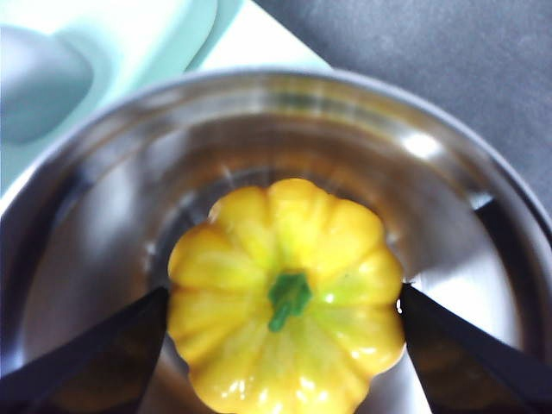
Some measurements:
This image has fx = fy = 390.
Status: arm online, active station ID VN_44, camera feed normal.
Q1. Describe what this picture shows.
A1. A yellow pumpkin-like object with a green stem is between two dark gripper fingers over a shiny round metal dish, with a pale green item and a grey surface nearby.

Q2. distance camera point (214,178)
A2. 13.6cm

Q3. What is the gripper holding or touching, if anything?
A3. The yellow pumpkin-like object

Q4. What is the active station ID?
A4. VN_44

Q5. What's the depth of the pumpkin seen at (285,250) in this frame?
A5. 10.8cm

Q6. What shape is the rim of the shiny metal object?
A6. The rim is round.

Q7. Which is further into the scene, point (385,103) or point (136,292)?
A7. point (136,292)

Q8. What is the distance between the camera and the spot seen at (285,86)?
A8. 9.8cm

